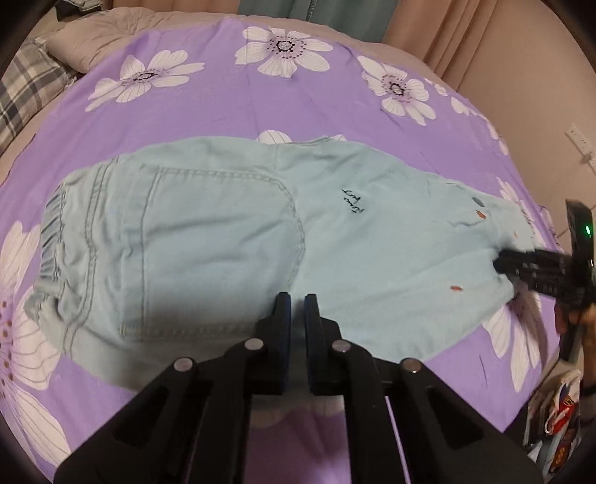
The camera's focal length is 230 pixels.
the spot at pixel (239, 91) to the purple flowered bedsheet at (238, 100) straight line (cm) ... 4.2
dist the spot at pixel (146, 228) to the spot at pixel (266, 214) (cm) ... 7.5
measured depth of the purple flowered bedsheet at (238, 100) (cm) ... 26.5
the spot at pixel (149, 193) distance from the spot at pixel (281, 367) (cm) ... 12.6
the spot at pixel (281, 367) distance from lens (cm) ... 6.9
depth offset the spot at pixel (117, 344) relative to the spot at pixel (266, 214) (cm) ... -5.8
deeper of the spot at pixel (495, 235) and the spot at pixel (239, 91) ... spot at pixel (239, 91)
